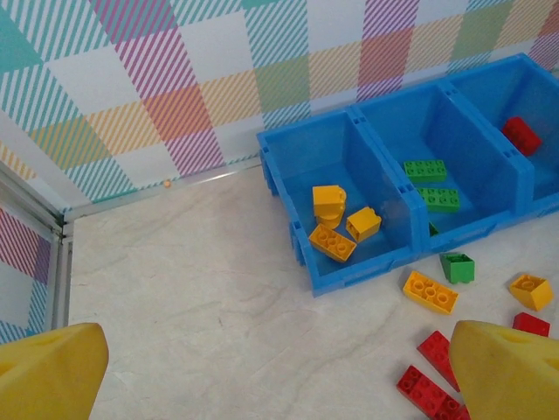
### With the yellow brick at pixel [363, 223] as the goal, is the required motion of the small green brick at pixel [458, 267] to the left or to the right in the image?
Left

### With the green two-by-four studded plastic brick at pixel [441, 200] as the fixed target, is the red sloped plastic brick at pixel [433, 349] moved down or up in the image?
Up

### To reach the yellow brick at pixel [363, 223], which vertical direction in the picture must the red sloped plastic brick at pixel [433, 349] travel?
Up

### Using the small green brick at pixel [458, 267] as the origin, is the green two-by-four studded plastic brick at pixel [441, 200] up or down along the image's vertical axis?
Up

